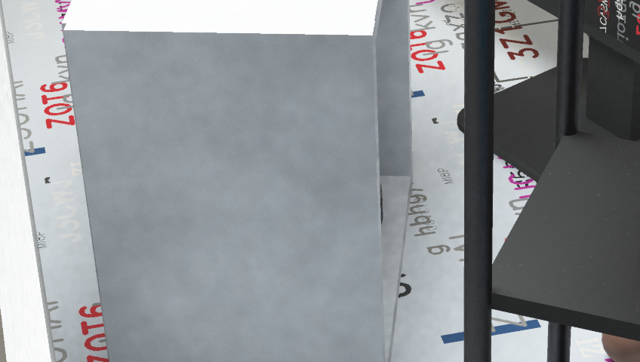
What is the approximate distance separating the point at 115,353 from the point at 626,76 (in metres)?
0.510

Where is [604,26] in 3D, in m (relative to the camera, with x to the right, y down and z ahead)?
(0.235, -0.128, 1.546)

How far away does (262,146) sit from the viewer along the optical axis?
121.1 cm

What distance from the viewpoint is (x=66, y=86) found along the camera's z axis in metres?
1.730

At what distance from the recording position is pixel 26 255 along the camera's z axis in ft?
3.050

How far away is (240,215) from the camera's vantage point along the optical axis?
4.084 ft

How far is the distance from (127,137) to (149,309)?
143 mm

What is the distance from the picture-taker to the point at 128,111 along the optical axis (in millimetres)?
1207

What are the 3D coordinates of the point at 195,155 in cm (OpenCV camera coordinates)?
(-8.1, -1.7, 122.1)

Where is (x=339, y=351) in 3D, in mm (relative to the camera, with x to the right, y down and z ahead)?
(13, 119, 1302)

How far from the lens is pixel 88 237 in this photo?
1.532m

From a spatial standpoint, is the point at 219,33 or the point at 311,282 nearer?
the point at 219,33

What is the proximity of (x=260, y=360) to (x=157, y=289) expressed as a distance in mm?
91

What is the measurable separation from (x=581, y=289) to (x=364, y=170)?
0.197 meters

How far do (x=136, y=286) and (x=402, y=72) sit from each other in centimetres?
32.5

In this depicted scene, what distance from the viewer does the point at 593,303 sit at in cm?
106.3

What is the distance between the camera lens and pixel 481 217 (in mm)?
1039

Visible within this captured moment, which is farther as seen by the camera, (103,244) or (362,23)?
(103,244)

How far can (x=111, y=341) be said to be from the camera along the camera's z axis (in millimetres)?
1320

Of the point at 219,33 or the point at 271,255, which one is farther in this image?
the point at 271,255

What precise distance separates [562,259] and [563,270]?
0.43 inches
